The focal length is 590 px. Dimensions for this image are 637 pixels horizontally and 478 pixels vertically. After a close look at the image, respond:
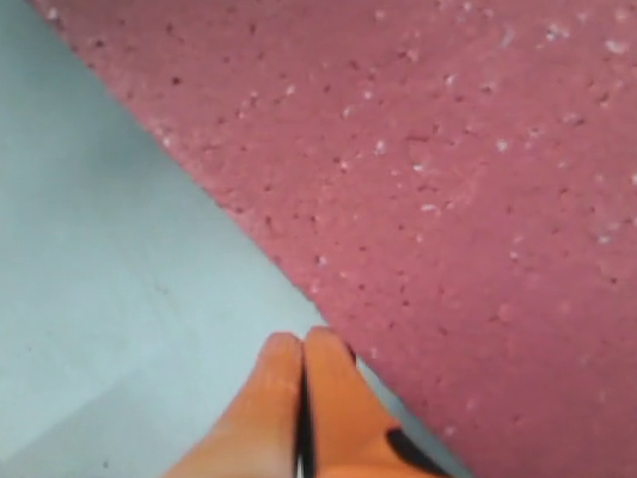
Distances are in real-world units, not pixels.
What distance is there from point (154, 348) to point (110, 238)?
0.034 meters

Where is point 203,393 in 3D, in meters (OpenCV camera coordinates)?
(-0.033, 0.044, 0.171)

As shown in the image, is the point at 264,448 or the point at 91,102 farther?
the point at 91,102

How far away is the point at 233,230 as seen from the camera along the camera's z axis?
0.534 feet

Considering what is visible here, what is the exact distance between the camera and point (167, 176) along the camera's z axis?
0.161 m

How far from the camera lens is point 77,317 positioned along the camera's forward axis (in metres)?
0.169

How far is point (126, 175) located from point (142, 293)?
0.110 ft

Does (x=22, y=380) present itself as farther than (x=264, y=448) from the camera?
Yes

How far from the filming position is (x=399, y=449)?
7.8 centimetres

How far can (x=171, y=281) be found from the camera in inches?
6.54

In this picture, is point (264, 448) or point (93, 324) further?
point (93, 324)

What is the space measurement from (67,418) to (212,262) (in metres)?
0.064

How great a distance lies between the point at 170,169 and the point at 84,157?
24 mm

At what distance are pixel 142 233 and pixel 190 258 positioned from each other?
0.015 meters

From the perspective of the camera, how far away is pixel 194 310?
167 millimetres

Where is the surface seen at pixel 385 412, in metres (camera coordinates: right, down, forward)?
(0.010, 0.026, 0.088)

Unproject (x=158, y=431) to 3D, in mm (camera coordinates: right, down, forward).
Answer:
(-47, 56, 174)

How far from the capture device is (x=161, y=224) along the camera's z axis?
0.164 meters

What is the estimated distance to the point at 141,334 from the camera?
6.66 inches

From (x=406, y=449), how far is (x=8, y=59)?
0.146m

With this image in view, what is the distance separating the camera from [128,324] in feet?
0.554
